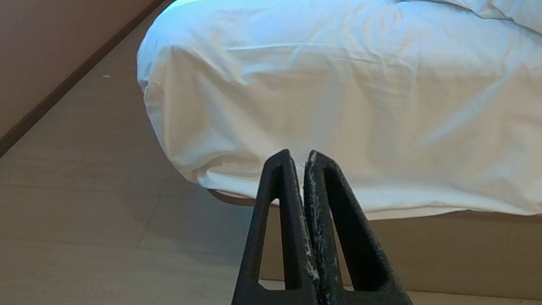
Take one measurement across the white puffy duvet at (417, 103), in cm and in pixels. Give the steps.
Real span ≈ 32.8 cm
Edges: (398, 216), (435, 2)
Span in the image = √((435 - 398)² + (216 - 2)²) = 217 px
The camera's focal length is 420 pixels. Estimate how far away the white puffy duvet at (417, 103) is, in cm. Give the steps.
Depth = focal length × real span / span in the image = 420 × 32.8 / 217 = 63.5 cm
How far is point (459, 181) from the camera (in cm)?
64.7
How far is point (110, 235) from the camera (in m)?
1.06
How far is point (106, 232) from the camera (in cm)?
106.9
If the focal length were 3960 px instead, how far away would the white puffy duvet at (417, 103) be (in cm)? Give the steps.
Depth = focal length × real span / span in the image = 3960 × 32.8 / 217 = 598.6 cm
